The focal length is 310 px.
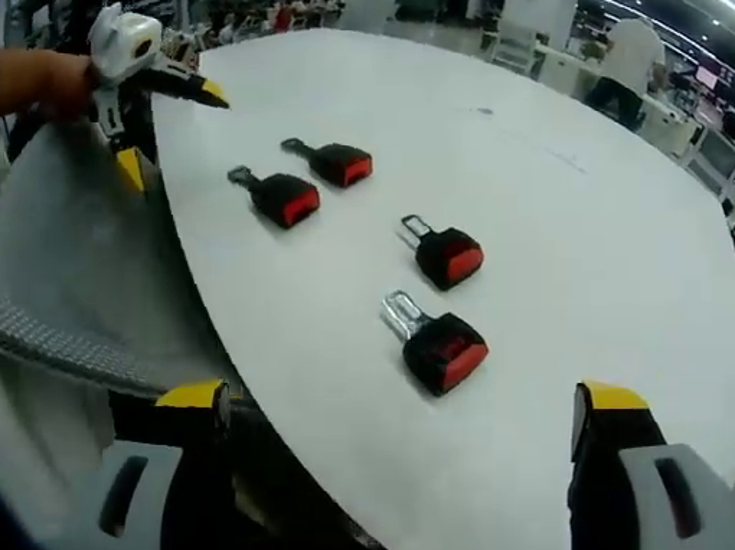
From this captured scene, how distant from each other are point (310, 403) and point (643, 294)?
48.7 centimetres

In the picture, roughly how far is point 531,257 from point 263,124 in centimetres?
49.8

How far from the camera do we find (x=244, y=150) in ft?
1.399

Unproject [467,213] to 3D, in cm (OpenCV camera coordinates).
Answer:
(13.2, -8.1, 38.3)

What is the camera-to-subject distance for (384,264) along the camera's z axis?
0.308 meters

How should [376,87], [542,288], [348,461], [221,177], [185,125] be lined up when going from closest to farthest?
1. [348,461]
2. [542,288]
3. [221,177]
4. [185,125]
5. [376,87]

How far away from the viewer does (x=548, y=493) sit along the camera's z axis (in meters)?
0.162

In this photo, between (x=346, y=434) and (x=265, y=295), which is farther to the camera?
(x=265, y=295)

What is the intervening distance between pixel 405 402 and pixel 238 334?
145mm

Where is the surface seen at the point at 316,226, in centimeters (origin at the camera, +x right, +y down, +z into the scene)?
(-5.7, -5.3, 33.4)

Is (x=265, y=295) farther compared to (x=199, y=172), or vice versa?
(x=199, y=172)

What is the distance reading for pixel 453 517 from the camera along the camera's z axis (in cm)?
15.6

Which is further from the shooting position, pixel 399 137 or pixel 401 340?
pixel 399 137

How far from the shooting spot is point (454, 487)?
0.172 metres

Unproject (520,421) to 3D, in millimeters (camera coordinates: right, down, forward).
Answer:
(124, 123, 208)

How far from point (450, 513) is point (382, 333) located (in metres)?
0.158

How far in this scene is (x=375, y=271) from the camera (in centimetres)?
30.0

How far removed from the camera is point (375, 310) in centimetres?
27.0

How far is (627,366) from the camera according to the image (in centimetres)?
24.4

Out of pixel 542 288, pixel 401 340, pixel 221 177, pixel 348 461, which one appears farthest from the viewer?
pixel 221 177

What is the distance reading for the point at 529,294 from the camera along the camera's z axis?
30.2 cm

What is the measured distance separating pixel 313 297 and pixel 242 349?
0.260 ft

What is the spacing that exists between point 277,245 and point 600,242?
480 millimetres
